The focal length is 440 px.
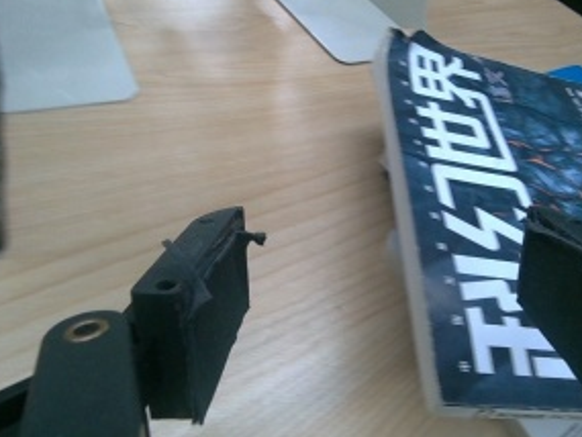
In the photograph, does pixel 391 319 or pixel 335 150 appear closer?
pixel 391 319

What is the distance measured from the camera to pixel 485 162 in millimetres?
174

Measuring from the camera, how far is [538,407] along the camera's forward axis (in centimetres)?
11.0

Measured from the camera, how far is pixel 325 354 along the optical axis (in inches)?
6.73

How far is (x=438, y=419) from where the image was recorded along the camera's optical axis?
0.161 metres

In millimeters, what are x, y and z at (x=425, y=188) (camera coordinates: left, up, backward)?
(-49, 11, -156)

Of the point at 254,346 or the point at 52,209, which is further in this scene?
the point at 52,209

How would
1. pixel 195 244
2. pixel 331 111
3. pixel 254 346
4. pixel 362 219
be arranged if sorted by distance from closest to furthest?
1. pixel 195 244
2. pixel 254 346
3. pixel 362 219
4. pixel 331 111

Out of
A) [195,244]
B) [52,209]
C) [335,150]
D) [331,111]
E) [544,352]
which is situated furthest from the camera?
[331,111]

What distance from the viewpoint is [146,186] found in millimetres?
207

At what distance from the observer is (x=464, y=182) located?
163 mm

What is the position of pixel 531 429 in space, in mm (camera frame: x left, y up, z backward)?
(-90, -79, -157)

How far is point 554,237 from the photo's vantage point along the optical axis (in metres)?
0.082

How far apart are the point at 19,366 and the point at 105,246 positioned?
51 mm

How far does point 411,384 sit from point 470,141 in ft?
0.337

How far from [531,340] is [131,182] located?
0.566ft

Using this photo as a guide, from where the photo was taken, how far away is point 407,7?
33.9 centimetres

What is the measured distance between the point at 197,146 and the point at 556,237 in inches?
7.16

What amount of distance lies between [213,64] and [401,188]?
16.8cm

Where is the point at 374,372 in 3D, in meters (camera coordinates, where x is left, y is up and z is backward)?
(-0.032, -0.059, -0.169)

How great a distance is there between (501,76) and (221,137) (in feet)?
0.499

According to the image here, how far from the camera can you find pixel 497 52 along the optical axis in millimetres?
367
